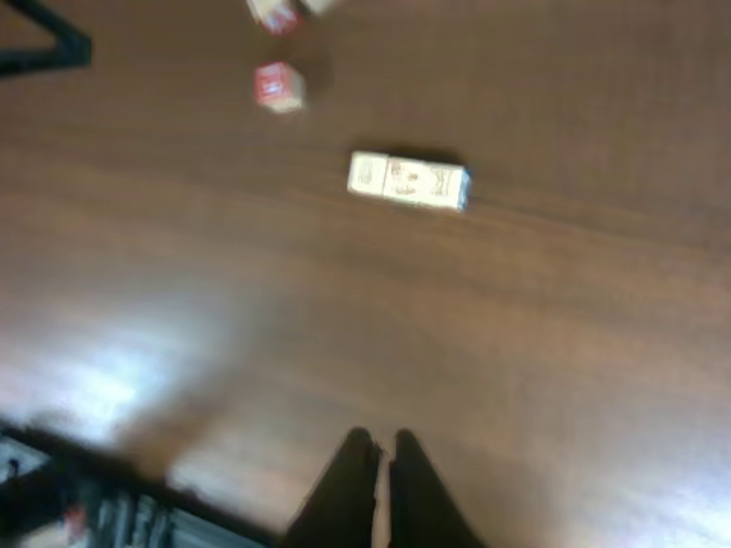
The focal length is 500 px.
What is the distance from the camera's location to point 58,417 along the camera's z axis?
0.562 meters

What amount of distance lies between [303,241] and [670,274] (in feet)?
0.981

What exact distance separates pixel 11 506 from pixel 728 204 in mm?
653

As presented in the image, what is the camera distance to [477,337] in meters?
0.400

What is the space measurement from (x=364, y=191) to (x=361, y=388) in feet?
0.564

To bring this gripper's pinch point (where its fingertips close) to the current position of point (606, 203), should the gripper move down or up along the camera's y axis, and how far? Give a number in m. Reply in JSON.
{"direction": "up", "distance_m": 0.088}

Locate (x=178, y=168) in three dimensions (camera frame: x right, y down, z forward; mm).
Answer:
(-188, -107, 505)

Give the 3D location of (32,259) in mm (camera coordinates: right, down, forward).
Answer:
(-383, -17, 576)

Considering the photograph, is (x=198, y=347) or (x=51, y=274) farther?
(x=51, y=274)

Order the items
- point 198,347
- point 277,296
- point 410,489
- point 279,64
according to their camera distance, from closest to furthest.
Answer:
1. point 410,489
2. point 279,64
3. point 277,296
4. point 198,347

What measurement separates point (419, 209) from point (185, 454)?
1.113 feet

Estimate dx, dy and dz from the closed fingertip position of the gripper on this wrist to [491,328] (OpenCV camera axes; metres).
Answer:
(0.099, 0.009, 0.302)

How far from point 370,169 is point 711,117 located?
0.251m

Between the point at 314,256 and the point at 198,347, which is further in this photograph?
the point at 198,347

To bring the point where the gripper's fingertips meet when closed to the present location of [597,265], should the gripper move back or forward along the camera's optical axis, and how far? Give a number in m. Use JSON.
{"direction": "forward", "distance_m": 0.274}

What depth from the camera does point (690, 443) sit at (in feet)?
1.138

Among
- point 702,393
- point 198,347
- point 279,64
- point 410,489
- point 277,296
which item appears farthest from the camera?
point 198,347

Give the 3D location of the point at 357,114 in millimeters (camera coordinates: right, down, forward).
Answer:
(-7, -141, 437)

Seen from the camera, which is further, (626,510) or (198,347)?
(198,347)

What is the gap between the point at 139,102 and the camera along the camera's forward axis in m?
0.523

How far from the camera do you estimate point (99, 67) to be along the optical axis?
54.2cm

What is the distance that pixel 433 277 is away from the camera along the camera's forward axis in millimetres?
413

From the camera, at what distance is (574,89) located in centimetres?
37.4

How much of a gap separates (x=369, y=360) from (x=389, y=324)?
3.6cm

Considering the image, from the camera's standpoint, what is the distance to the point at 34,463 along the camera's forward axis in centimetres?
53.9

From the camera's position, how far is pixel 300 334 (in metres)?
0.457

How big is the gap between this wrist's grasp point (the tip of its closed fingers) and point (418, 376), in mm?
330
